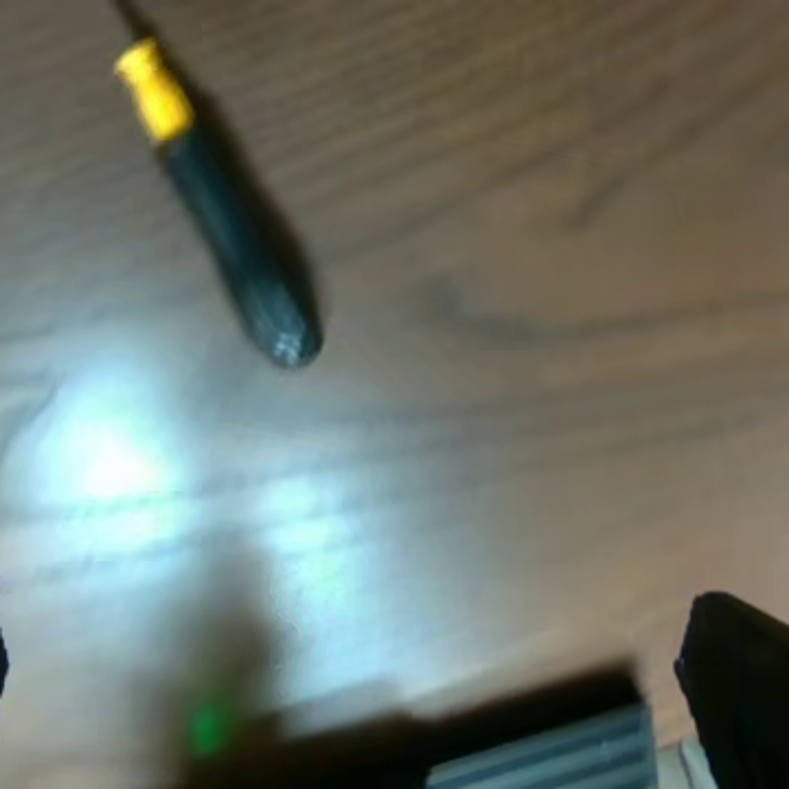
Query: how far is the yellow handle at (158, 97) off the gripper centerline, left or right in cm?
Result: 4.8 cm to the left.
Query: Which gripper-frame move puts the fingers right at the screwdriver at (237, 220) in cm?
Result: 2.8 cm to the left; 3.2 cm up; 13.1 cm forward.
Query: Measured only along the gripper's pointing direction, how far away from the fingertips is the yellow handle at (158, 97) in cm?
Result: 13.1 cm.
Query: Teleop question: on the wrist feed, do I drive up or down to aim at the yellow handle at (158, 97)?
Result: Up.
